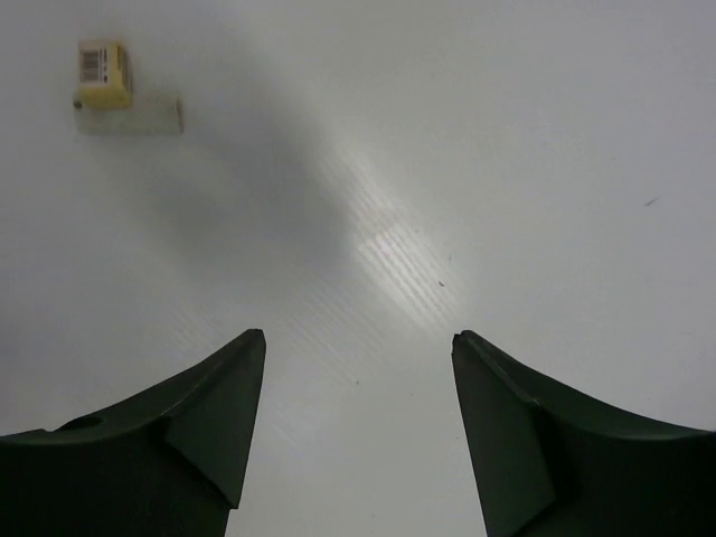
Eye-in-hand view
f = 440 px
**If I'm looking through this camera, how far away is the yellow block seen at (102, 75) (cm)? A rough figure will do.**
23

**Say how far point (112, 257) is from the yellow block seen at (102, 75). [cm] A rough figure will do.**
10

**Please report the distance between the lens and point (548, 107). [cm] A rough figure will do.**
28

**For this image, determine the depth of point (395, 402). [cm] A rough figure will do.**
32

